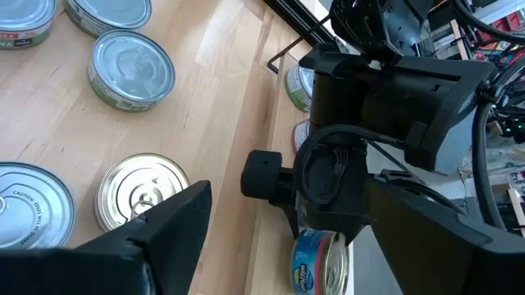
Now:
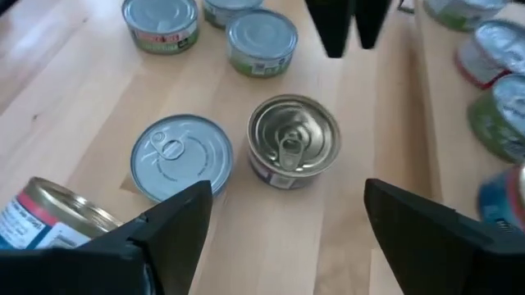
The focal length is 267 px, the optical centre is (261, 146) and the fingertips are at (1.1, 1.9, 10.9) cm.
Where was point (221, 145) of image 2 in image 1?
[60, 203]
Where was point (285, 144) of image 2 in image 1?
[137, 208]
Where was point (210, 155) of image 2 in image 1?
[44, 215]
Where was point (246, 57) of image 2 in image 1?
[112, 92]
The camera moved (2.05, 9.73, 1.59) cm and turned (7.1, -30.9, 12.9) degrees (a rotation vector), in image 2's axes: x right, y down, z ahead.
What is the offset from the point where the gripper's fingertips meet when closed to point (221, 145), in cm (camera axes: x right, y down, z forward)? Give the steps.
In image 1: (60, 203)
Lens distortion: small
With the camera's turn undone = (60, 203) rotated by (-7.1, 30.9, -12.9) degrees = (246, 247)
Disparity in y = 247 - 145 = 102 px
Pixels from centre = 247 - 146 = 101 px
Depth = (focal length * move down - pixels from centre * move ahead) / disparity = (267 * 9.73 - 101 * 1.59) / 102 = (2597.91 - 160.59) / 102 = 2437.32 / 102 = 23.9 cm
Right of the camera = (x - centre x) * depth / focal length = (221 - 261) * 23.9 / 267 = -3.6 cm
Down from the camera = (y - centre y) * depth / focal length = (145 - 146) * 23.9 / 267 = -0.1 cm
Offset = (right, down, depth) - fingertips = (-3.6, -0.1, 23.9) - (1.1, 1.9, 10.9) = (-4.7, -2.0, 13.0) cm
Between the fingers? no
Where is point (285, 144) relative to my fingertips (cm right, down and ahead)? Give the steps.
In image 1: (137, 208)
Lens distortion: small
With the camera's turn undone = (137, 208) rotated by (-7.1, 30.9, -12.9) degrees = (306, 248)
Disparity in y = 248 - 144 = 104 px
Pixels from centre = 248 - 146 = 102 px
Depth = (focal length * move down - pixels from centre * move ahead) / disparity = (267 * 9.73 - 102 * 1.59) / 104 = (2597.91 - 162.18) / 104 = 2435.73 / 104 = 23.4 cm
Right of the camera = (x - centre x) * depth / focal length = (285 - 261) * 23.4 / 267 = 2.1 cm
Down from the camera = (y - centre y) * depth / focal length = (144 - 146) * 23.4 / 267 = -0.2 cm
Offset = (right, down, depth) - fingertips = (2.1, -0.2, 23.4) - (1.1, 1.9, 10.9) = (1.0, -2.1, 12.5) cm
Between the fingers? no
